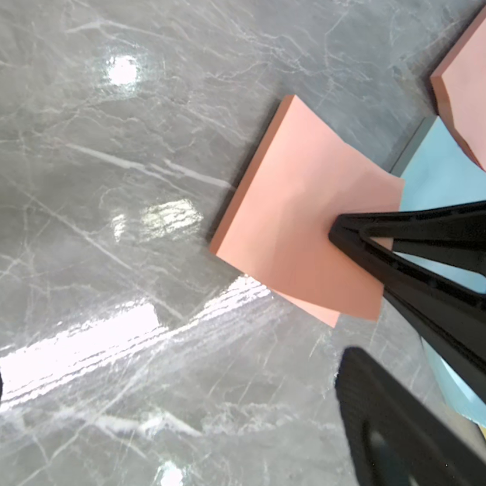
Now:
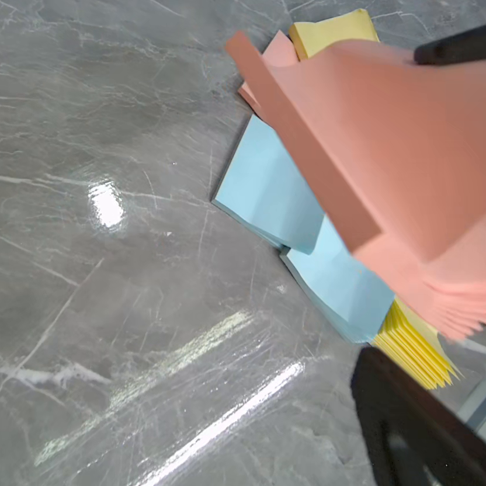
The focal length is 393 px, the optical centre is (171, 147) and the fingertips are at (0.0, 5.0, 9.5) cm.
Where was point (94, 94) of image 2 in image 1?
[246, 45]
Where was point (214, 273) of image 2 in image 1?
[338, 319]
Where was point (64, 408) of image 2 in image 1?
[146, 461]
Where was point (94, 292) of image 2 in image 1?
[201, 329]
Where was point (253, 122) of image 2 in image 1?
[436, 129]
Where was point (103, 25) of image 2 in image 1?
out of view
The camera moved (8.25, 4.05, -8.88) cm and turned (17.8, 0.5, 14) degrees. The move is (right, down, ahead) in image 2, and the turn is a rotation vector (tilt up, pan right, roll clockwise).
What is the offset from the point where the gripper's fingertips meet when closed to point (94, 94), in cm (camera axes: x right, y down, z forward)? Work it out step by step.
Same point in image 1: (246, 45)
Lens distortion: small
Corrected for the turn = (246, 45) rotated by (-17.8, -0.5, -14) degrees = (228, 154)
Shift in x = 228 - 94 = 134 px
Pixels from centre = 228 - 171 = 57 px
Depth = (focal length * move right - pixels from centre * move ahead) / shift = (393 * 8.25 - 57 * (-8.88)) / 134 = (3242.25 - (-506.16)) / 134 = 3748.41 / 134 = 28.0 cm
Right of the camera ~ -5.5 cm
Down from the camera ~ -3.5 cm
Offset = (right, down, depth) - fingertips = (-5.5, -3.5, 28.0) - (0.0, 5.0, 9.5) = (-5.5, -8.5, 18.5) cm
Would closing now pinch that exact spot? no
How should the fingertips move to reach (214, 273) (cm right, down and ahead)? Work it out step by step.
Same point in image 1: (338, 319)
Lens distortion: small
Corrected for the turn = (338, 319) rotated by (-17.8, -0.5, -14) degrees = (427, 431)
Shift in x = 427 - 214 = 213 px
Pixels from centre = 427 - 171 = 256 px
Depth = (focal length * move right - pixels from centre * move ahead) / shift = (393 * 8.25 - 256 * (-8.88)) / 213 = (3242.25 - (-2273.28)) / 213 = 5515.53 / 213 = 25.9 cm
Right of the camera ~ 2.8 cm
Down from the camera ~ 7.8 cm
Offset = (right, down, depth) - fingertips = (2.8, 7.8, 25.9) - (0.0, 5.0, 9.5) = (2.8, 2.8, 16.4) cm
Would closing now pinch that exact spot? no
